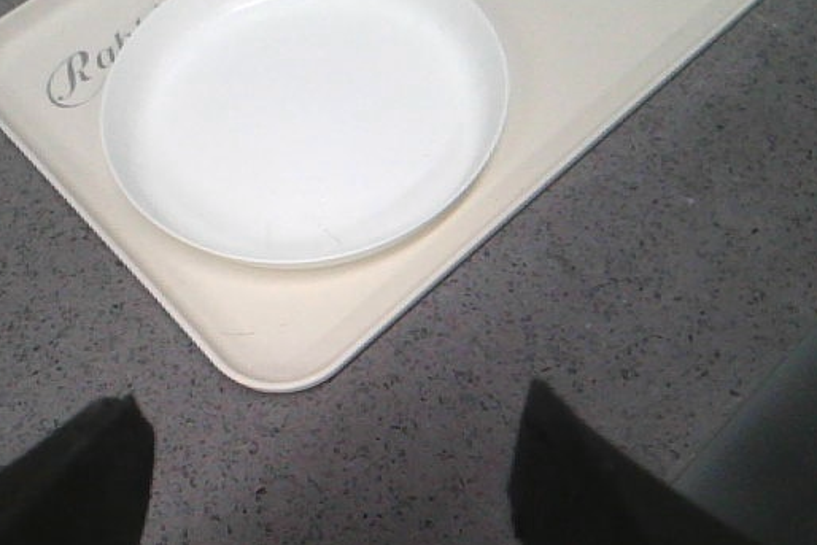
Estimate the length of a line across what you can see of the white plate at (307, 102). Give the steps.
Real span: about 18.2 cm
Opposite edges: (104, 106), (506, 106)
Apparent span = 506 - 104 = 402 px
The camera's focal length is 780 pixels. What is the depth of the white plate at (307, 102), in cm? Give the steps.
Depth = focal length * real span / apparent span = 780 * 18.2 / 402 = 35.3 cm
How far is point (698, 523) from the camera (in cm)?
8.0
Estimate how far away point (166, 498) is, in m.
0.29
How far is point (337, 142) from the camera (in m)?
0.36
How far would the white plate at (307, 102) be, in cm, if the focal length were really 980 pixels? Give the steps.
Depth = focal length * real span / apparent span = 980 * 18.2 / 402 = 44.4 cm
